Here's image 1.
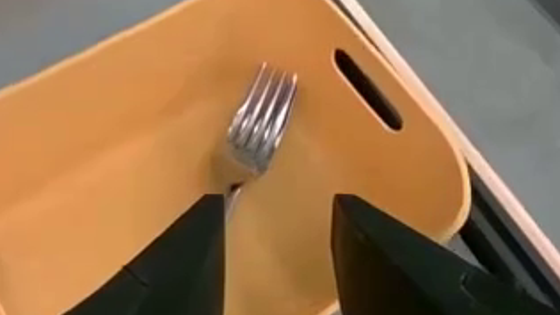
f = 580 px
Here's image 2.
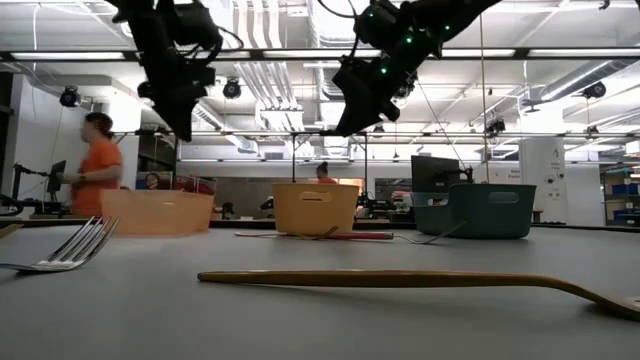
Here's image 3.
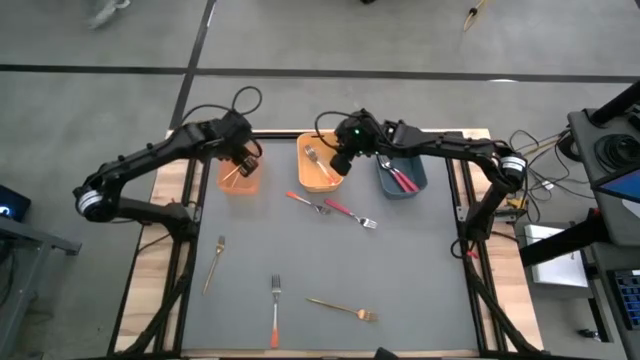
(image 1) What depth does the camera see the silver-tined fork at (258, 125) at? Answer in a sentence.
The silver-tined fork at (258, 125) lies at roughly 29.7cm from the camera.
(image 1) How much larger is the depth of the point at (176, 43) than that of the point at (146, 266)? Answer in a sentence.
The extra depth of the point at (176, 43) over the point at (146, 266) is 18.6cm.
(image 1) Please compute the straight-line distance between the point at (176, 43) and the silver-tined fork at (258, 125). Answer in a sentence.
A straight line from the point at (176, 43) to the silver-tined fork at (258, 125) would be 6.2cm long.
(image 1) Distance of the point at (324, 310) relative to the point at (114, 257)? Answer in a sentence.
The actual distance between the point at (114, 257) and the point at (324, 310) is close to 10.4cm.
